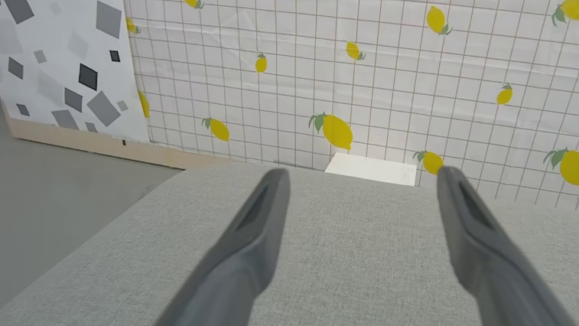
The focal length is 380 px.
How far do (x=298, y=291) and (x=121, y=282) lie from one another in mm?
144

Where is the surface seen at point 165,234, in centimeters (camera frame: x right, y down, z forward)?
(-11.5, 6.7, 37.3)

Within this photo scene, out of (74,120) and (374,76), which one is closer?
(374,76)

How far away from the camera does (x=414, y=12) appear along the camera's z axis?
0.770 m

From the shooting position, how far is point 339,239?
340 mm

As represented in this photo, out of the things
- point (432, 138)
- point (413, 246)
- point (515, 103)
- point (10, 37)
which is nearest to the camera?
point (413, 246)

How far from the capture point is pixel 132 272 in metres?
0.329

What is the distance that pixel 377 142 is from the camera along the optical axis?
938 millimetres

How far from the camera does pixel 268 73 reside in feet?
3.130

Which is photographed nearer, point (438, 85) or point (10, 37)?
point (438, 85)

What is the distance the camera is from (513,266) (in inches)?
2.58

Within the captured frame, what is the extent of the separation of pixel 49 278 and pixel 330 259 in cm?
23.5

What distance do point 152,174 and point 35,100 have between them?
459 mm

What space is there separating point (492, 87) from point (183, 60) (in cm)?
77.5

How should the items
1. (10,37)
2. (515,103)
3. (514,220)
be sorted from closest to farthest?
(514,220)
(515,103)
(10,37)

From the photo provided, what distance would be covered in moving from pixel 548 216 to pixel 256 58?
75.1 cm

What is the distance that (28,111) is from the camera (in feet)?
4.293

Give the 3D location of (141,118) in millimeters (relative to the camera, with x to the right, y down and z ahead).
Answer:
(-425, -131, 1157)

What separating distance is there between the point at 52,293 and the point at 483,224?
0.346 metres

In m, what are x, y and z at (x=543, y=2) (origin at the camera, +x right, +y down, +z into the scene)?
(0.514, -0.329, 0.675)

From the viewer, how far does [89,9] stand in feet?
3.409

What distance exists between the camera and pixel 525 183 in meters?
0.850

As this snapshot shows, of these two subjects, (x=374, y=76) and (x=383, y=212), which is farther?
(x=374, y=76)
